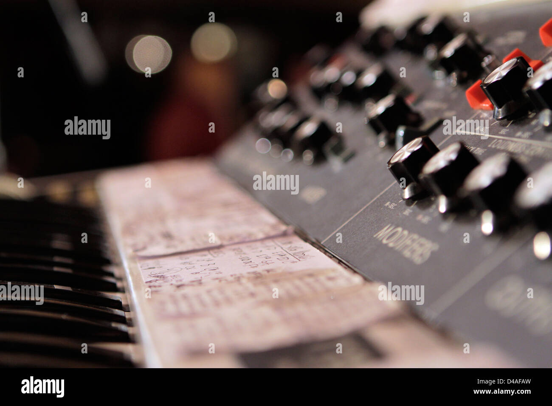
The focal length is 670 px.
Q1. Identify the one closer to the camera: the handwritten note paper at (234,262) or the black knob at (494,190).
A1. the black knob

Q2. Tell me the distance between the spot at pixel (533,206) and the handwritten note paper at (234,262).
A2. 4.3 inches

Q3. Give me the direct distance from the spot at pixel (537,195) to the black knob at (494,190).
A3. 0.6 inches

Q4. Looking at this photo, what's the depth of the spot at pixel (533,206)?
A4. 6.9 inches

Q5. Can you tell how far the spot at pixel (419,303) is from the camera?
A5. 7.6 inches

Q6. how far away is the spot at pixel (442,334) from the camera in this shot
A6. 7.2 inches

Q7. I'm checking: the spot at pixel (537,195) further than 9.2 inches from the camera?
A7. nope

